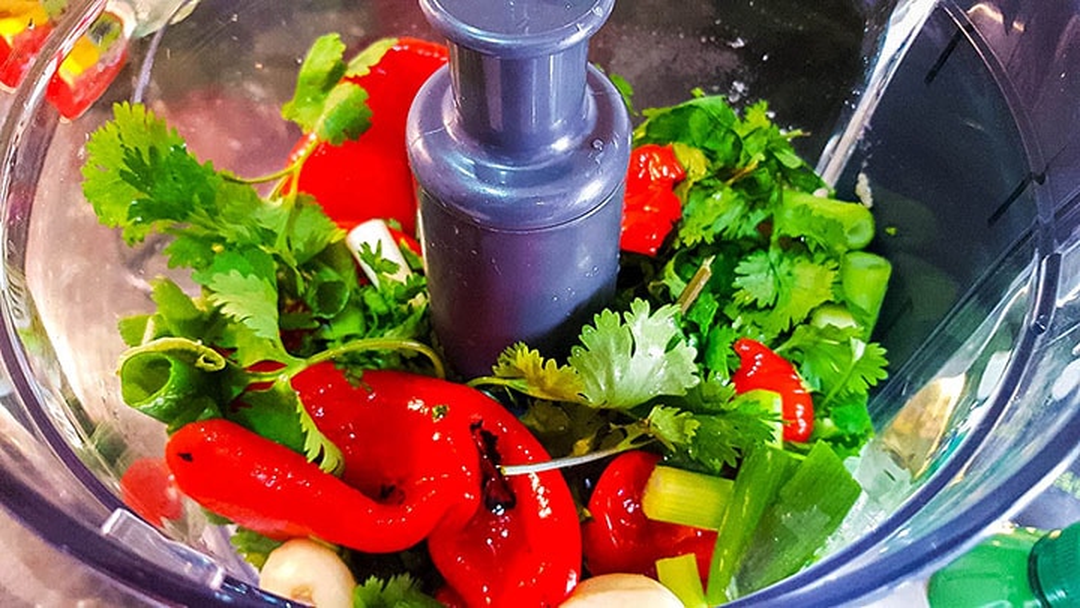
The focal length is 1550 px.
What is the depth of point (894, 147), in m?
0.34
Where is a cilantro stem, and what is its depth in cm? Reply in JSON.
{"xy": [354, 349], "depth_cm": 30.2}
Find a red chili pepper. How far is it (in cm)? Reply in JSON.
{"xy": [294, 491], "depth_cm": 28.6}
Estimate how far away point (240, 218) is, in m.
0.31
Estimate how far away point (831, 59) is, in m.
0.35
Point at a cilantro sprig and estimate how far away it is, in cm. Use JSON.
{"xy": [251, 270], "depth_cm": 30.0}
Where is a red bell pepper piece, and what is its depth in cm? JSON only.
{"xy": [378, 147], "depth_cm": 35.2}
